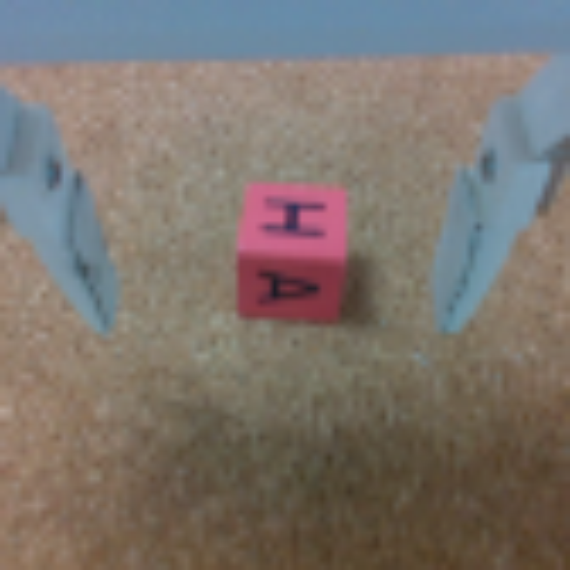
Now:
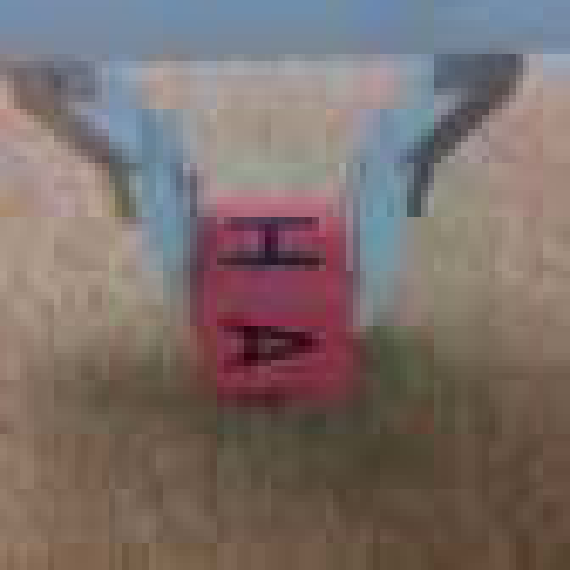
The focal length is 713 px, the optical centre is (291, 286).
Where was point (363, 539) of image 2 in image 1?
[348, 377]
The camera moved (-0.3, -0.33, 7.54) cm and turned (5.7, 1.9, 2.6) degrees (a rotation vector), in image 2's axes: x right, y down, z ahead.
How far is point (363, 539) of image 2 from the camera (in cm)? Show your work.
Match in image 1: (348, 377)
Lens distortion: small
Without the rotation = (348, 377) rotated by (-5.7, -1.9, -2.6) degrees = (331, 448)
Parallax in y = 448 - 539 = -91 px
Pixels from centre = 448 - 286 = 162 px
Depth = (focal length × move down - pixels from centre × move ahead) / parallax = (713 × (-0.33) - 162 × 7.54) / (-91) = (-235.29 - 1221.48) / (-91) = -1456.77 / (-91) = 16.0 cm
